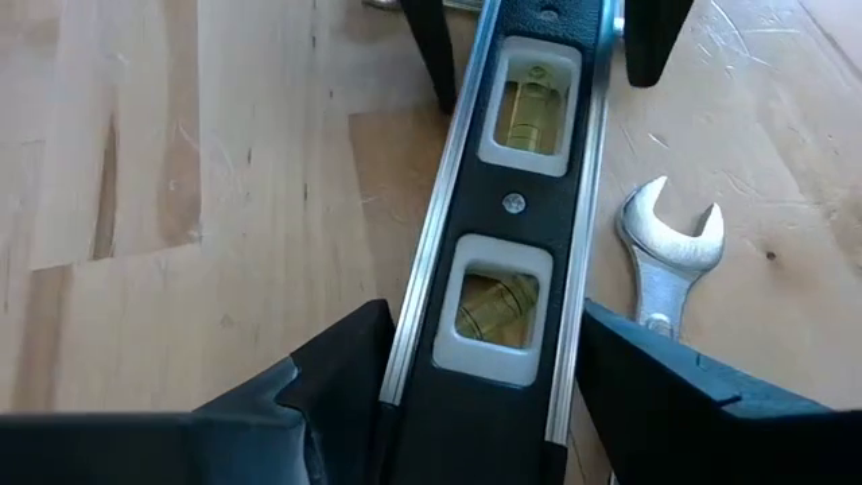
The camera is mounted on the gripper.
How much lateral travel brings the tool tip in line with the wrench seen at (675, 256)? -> Right 5.0 centimetres
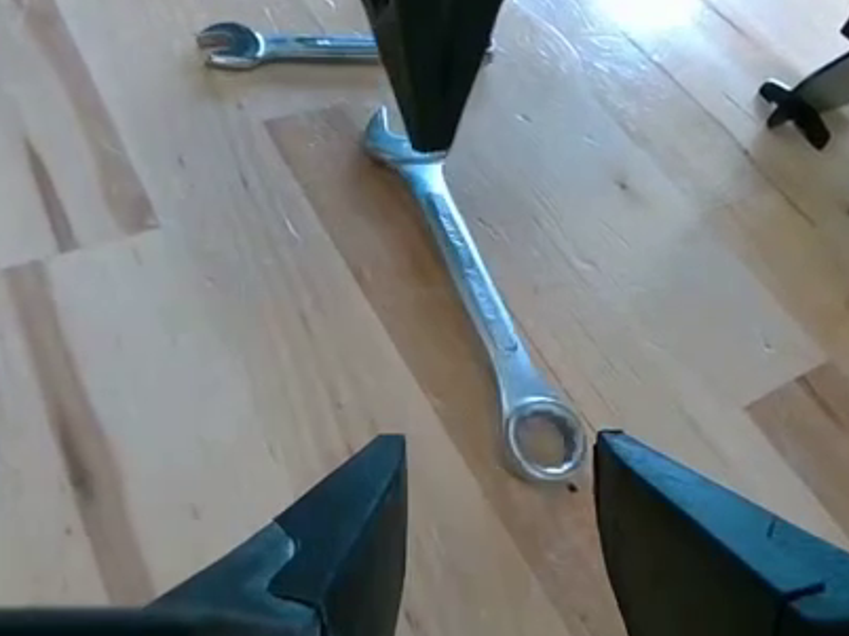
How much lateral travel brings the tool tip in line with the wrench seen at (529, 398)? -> Right 1.3 centimetres
